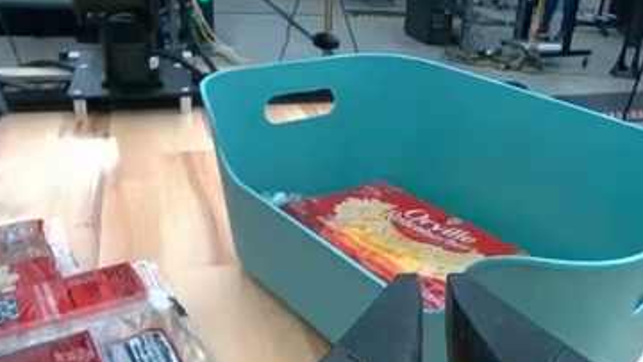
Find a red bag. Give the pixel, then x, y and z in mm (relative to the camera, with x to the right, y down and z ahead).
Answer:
(397, 236), at (50, 36, 372)

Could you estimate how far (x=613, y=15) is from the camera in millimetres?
3947

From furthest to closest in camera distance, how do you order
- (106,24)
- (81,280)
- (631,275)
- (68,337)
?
1. (106,24)
2. (81,280)
3. (68,337)
4. (631,275)

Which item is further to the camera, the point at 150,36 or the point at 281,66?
the point at 150,36

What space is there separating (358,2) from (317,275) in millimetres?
4588

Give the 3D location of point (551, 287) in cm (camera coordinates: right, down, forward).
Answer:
(7.9, 3.7, 19.0)

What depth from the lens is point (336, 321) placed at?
297 millimetres

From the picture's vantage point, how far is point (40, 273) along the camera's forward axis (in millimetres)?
360

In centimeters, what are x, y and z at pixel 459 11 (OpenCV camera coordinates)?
(93.6, -113.7, 383.5)

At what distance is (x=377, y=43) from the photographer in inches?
151.72

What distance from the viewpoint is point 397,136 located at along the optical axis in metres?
0.453

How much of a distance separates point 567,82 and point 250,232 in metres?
3.517

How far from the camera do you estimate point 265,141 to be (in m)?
0.407

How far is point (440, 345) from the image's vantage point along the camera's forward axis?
22.9 cm

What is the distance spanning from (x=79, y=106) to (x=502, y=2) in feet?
13.069

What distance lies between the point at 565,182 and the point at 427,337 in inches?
6.93

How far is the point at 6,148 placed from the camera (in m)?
0.553

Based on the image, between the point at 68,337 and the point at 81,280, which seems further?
the point at 81,280
